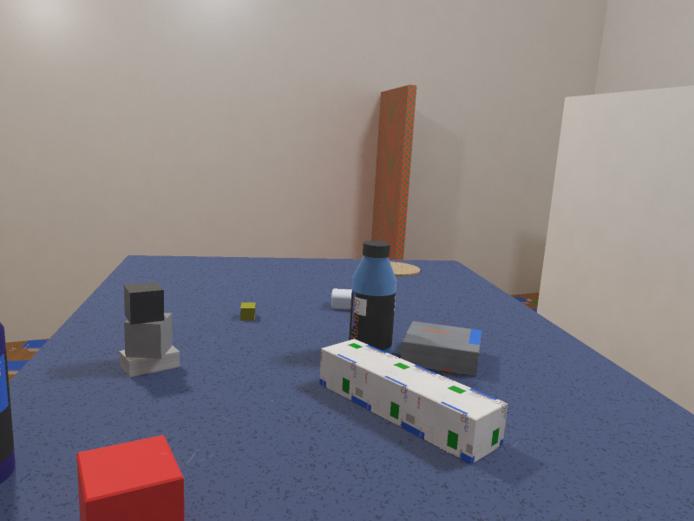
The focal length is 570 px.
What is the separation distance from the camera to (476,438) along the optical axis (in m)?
0.44

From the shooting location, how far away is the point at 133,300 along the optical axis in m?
0.56

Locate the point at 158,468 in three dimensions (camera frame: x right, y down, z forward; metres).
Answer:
(-0.109, 0.120, 0.332)

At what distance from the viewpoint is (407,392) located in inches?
19.13

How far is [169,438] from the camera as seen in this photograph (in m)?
0.46

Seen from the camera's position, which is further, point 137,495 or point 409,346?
point 409,346

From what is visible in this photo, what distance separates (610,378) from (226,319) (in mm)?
464

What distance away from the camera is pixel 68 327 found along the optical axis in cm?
68.8

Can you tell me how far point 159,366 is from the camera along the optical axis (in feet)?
1.91

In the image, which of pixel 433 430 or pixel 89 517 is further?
pixel 433 430

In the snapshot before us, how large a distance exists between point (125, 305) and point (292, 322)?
0.23 metres

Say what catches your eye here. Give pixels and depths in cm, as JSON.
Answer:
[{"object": "box", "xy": [415, 398], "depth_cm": 48.0}, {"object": "block", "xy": [247, 312], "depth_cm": 74.5}]

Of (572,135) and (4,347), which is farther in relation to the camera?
(572,135)

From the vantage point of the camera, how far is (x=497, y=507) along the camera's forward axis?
1.299ft

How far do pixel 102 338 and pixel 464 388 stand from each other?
1.374 ft

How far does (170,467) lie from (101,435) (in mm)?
158

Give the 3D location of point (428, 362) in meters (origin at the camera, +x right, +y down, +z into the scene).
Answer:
(0.088, 0.110, 0.622)

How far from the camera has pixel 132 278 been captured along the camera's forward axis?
0.92 metres
